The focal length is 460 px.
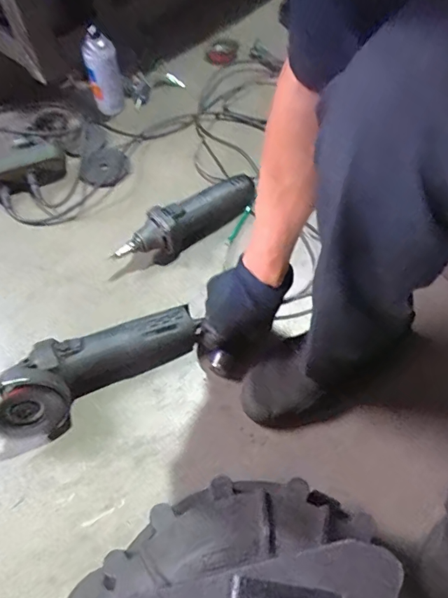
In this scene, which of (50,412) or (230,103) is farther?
(230,103)

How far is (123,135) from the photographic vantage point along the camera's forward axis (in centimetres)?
90.4

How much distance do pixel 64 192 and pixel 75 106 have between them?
10.22 inches

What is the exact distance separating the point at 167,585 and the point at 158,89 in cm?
92.1

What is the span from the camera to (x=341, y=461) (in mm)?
607

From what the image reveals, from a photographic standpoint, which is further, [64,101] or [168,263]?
[64,101]

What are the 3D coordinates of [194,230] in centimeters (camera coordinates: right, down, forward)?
(-4.8, -11.3, 76.0)

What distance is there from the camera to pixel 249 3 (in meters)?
1.092

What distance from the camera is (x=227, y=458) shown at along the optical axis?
0.601 metres

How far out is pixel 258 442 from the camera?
0.611 meters

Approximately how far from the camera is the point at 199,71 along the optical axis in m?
1.005

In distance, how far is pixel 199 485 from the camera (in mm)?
584

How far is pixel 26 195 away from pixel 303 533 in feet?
2.364

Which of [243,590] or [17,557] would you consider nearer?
[243,590]

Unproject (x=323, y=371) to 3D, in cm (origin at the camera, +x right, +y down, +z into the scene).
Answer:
(13.0, 9.4, 60.1)

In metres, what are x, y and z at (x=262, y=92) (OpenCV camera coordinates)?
(0.085, -0.453, 1.014)

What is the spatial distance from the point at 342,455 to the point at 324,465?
29 millimetres

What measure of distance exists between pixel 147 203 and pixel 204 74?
1.200 ft

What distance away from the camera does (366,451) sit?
61.5cm

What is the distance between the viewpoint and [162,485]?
22.97 inches

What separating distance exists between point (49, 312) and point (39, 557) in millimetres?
336

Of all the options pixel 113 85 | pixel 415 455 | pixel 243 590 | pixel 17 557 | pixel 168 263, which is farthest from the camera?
pixel 113 85

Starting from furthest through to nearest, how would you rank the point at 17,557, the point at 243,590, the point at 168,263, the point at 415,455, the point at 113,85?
the point at 113,85 → the point at 168,263 → the point at 415,455 → the point at 17,557 → the point at 243,590
